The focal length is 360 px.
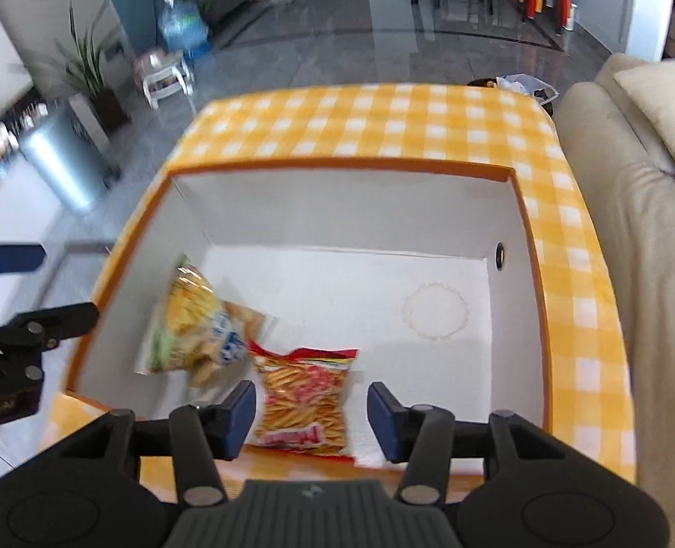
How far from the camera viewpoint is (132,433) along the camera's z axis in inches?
2.82

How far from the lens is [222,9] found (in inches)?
83.86

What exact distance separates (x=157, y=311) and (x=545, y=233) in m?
0.380

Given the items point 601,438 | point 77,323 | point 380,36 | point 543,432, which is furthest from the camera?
point 380,36

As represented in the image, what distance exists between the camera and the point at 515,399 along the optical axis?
8.19 inches

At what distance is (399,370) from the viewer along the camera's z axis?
29.1cm

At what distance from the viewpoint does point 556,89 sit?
1.322 m

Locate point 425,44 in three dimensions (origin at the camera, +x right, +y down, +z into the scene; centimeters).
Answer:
(47.4, -120.3, 162.8)

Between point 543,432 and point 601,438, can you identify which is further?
point 601,438

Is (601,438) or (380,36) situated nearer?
(601,438)

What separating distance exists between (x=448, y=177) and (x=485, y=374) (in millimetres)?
159

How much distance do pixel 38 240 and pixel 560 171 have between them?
5.403ft

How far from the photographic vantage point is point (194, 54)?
1886 millimetres

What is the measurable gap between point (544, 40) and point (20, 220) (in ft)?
9.405

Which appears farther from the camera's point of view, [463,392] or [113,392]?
[463,392]

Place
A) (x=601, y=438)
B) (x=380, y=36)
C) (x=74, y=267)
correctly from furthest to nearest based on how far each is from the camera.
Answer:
(x=380, y=36), (x=74, y=267), (x=601, y=438)

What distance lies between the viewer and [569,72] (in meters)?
1.432

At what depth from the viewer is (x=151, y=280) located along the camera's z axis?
28.8 centimetres

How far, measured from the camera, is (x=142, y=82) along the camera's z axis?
1.526 m

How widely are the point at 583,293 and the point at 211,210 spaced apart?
37.3cm

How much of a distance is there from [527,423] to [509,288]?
0.195m

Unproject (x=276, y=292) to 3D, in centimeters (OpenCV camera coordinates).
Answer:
(-5.7, 1.7, 34.8)

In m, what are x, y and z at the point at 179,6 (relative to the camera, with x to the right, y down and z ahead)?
(-0.905, -1.652, 1.653)
